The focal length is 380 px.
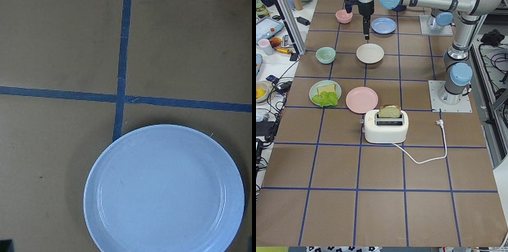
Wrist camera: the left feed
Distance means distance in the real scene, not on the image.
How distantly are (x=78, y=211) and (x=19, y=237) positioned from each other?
0.09 meters

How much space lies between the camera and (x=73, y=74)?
47.3cm

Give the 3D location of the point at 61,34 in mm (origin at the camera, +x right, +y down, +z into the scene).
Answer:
(-79, -113, 464)

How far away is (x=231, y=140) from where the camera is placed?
19.60 inches

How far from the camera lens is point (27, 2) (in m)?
0.46

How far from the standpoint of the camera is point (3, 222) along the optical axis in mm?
499

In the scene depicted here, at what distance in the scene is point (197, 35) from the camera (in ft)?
1.55

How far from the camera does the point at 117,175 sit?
0.49 metres

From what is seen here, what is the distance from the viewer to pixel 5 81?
1.538 ft

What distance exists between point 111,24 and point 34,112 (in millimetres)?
148

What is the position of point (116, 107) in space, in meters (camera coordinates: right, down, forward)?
(-0.013, -0.024, 0.482)

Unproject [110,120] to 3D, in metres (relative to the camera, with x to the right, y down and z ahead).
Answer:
(-0.020, -0.007, 0.485)

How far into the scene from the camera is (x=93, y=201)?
0.49m

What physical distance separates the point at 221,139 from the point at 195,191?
0.07 m

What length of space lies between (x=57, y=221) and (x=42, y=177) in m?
0.06

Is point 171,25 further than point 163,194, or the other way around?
point 163,194

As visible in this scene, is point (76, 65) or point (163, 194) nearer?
point (76, 65)

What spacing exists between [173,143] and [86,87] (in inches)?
5.12

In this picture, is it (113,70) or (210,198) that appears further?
(210,198)

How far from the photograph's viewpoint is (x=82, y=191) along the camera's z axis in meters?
0.50

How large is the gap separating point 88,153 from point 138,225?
0.12m
